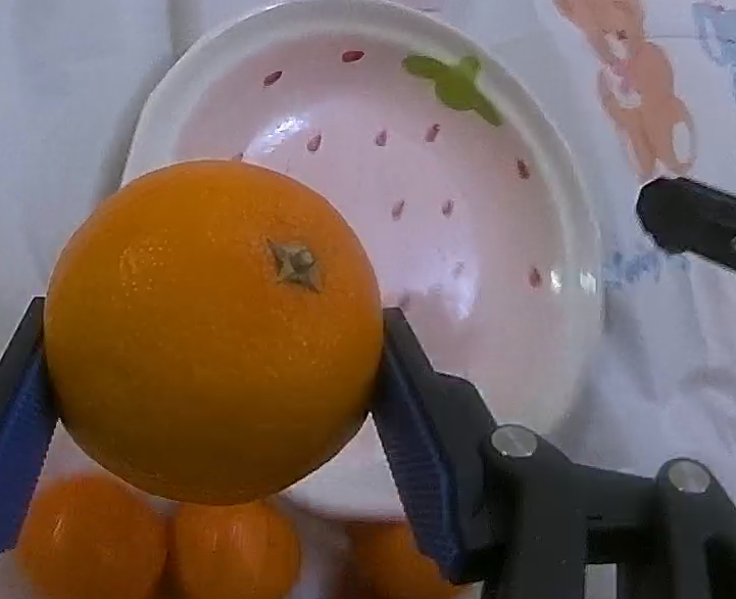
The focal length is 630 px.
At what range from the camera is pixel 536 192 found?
0.899ft

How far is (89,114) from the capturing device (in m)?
0.192

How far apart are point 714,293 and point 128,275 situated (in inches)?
13.47

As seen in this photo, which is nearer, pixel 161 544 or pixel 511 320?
pixel 161 544

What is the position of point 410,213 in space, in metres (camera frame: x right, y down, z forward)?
(0.018, -0.035, 0.259)

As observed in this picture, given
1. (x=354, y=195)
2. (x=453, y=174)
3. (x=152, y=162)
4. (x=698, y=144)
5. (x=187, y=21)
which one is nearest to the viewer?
(x=152, y=162)

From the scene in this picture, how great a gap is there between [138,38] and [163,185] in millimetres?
142

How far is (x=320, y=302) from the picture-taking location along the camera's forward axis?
98 mm

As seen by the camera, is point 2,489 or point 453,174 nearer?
point 2,489

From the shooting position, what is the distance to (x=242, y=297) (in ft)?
0.297

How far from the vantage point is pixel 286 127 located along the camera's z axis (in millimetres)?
237

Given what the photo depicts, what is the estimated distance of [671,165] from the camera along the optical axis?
13.25 inches

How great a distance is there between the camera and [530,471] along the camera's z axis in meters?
0.083

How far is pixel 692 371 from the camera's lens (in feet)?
1.036

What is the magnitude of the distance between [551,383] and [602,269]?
0.213 feet

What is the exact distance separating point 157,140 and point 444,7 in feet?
0.546

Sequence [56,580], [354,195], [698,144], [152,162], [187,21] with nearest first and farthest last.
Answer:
1. [56,580]
2. [152,162]
3. [187,21]
4. [354,195]
5. [698,144]

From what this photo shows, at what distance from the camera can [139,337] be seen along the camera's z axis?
0.285 feet

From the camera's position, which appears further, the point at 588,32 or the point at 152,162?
the point at 588,32

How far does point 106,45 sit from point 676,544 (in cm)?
22.3

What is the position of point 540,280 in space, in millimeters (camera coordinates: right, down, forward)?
(76, -6, 270)

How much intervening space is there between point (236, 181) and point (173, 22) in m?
0.148

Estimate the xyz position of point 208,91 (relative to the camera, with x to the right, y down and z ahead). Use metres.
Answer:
(-0.056, -0.074, 0.210)
